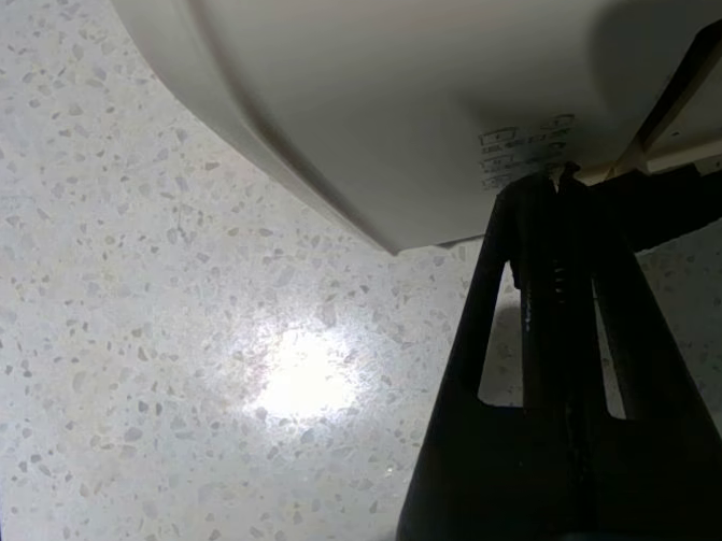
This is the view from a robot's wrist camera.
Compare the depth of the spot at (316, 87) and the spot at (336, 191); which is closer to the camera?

The spot at (316, 87).

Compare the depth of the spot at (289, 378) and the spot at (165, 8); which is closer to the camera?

The spot at (165, 8).

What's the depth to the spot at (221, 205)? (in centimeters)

23.3 cm.

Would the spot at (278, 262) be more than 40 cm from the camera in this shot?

No.

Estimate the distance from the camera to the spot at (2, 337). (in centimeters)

24.5 cm.

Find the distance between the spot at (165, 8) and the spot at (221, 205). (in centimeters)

16.6 cm.

